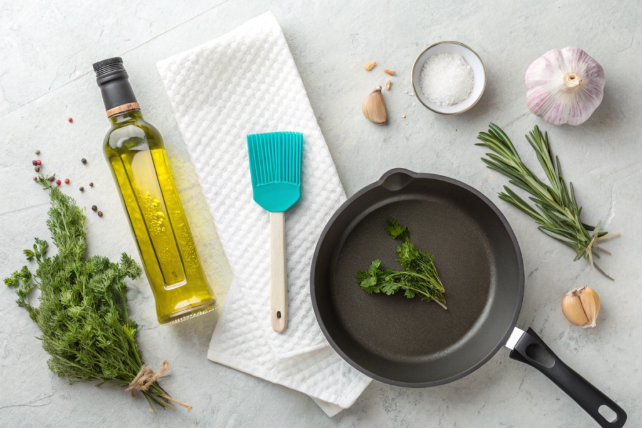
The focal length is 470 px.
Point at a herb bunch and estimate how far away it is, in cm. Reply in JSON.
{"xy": [83, 304], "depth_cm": 44.6}
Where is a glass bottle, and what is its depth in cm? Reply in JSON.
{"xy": [152, 202], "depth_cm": 44.0}
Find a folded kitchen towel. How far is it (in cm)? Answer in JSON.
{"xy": [221, 166], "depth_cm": 45.8}
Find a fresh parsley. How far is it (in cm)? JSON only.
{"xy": [410, 272], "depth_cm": 44.3}
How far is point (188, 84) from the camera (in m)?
0.451
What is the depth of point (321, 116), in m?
0.480
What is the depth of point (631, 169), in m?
0.469
